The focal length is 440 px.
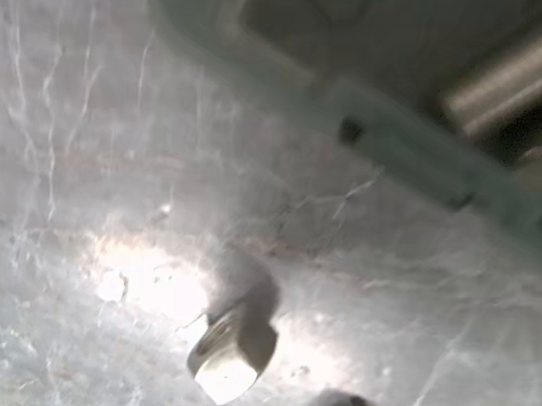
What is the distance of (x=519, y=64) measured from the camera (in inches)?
4.03

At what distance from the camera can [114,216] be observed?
0.434ft

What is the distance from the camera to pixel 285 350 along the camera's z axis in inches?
5.50

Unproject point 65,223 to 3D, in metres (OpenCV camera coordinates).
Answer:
(-0.063, 0.006, 0.133)

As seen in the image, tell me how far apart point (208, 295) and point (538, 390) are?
101mm

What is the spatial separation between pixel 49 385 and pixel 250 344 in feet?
0.261

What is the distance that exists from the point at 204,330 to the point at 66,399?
0.055 metres

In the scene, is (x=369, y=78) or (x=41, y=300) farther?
(x=41, y=300)

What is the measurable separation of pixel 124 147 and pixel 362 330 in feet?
0.284

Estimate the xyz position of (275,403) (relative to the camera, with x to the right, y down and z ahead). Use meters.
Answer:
(0.001, 0.060, 0.145)

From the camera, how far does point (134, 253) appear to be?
135mm

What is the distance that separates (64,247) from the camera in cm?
13.5

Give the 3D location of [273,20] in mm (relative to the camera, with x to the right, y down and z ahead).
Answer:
(0, -44, 115)

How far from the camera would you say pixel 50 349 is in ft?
0.474

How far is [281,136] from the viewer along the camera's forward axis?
0.124 m

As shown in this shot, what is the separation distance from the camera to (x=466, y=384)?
140mm

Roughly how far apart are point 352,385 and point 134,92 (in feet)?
0.346

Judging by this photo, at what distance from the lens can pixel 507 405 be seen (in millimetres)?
140

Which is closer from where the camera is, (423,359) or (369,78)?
(369,78)

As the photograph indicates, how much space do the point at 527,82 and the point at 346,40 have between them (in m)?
0.042
